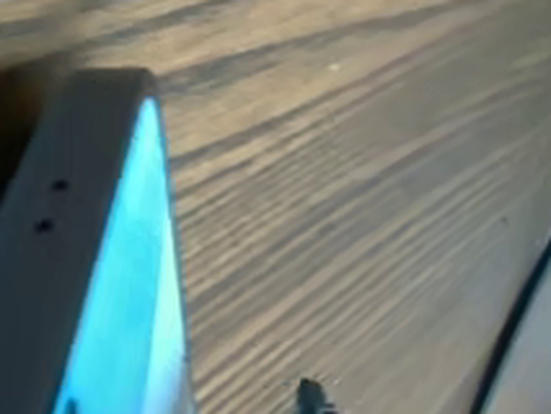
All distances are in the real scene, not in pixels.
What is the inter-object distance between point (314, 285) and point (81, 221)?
8.6 cm

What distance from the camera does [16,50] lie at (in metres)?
0.07

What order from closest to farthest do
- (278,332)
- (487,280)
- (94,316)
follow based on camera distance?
(94,316)
(278,332)
(487,280)

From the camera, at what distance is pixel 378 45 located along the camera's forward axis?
0.13 m

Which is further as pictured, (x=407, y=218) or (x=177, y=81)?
(x=407, y=218)

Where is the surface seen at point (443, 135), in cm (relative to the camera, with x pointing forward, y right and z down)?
(17.1, 3.3, -1.4)

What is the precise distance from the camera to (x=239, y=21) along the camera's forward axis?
3.99 inches

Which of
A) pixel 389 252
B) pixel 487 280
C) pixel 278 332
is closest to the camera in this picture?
pixel 278 332

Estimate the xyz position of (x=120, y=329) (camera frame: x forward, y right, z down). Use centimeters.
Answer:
(6.7, -1.2, 1.0)

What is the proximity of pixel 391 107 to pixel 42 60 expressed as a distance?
0.08m

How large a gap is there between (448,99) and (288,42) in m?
0.06

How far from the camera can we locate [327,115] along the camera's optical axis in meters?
0.13

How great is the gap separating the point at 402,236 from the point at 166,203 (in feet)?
0.32

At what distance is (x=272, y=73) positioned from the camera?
0.366 feet

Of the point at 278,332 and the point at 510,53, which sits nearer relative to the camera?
the point at 278,332

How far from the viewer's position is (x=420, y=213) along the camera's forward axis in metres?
0.18

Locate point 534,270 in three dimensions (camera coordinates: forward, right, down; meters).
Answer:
(0.275, 0.079, 0.019)

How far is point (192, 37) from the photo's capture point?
95mm

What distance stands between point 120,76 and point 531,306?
0.736 feet

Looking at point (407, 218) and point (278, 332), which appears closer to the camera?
point (278, 332)

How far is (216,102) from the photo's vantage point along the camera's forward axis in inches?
4.07

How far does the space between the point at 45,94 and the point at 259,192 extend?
0.05 meters

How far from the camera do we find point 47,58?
0.08 meters
